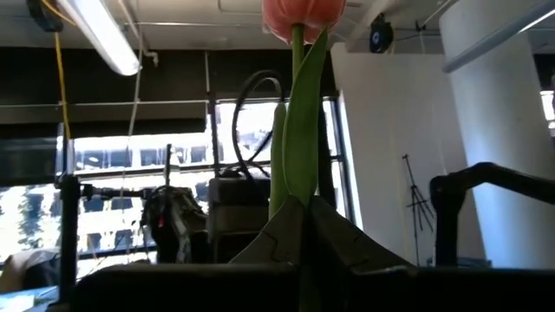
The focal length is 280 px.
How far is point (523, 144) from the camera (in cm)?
215.7
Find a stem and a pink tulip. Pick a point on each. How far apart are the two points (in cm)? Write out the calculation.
Stem: at (297, 44), depth ≈ 12.0 cm
Pink tulip: at (316, 12), depth ≈ 11.5 cm
Gap across the image ≈ 1.4 cm
Depth gap = 12.0 - 11.5 = 0.5 cm
Distance = √(gap across the image² + depth gap²) = √(1.4² + 0.5²) = 1.5 cm
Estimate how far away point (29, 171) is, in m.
2.572
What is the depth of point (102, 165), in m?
2.749
